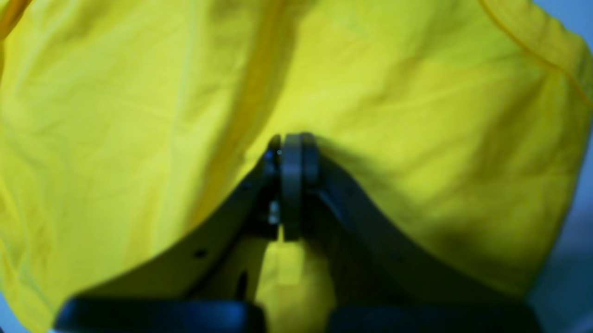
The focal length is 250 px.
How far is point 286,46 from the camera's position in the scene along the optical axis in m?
0.136

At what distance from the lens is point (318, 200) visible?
0.087 meters

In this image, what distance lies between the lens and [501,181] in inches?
4.44

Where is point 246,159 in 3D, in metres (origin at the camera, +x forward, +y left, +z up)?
(0.141, 0.028, 0.004)

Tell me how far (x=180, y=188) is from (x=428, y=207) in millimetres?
125

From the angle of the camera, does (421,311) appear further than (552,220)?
No

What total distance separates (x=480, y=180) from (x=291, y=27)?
4.69 inches

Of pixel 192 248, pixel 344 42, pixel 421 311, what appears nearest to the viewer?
pixel 421 311

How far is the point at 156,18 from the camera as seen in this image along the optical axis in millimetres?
149

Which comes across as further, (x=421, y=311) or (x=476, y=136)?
(x=476, y=136)

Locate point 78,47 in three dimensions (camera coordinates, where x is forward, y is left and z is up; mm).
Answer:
(157, 137, 75)

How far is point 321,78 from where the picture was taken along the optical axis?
0.435 feet

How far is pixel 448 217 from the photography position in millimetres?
116

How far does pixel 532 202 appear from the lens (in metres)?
0.110

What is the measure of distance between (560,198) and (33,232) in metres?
0.292

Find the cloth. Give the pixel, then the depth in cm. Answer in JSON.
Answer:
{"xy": [116, 116], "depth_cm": 15.3}

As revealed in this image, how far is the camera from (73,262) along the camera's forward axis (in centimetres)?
15.8

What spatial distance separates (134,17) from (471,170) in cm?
20.1
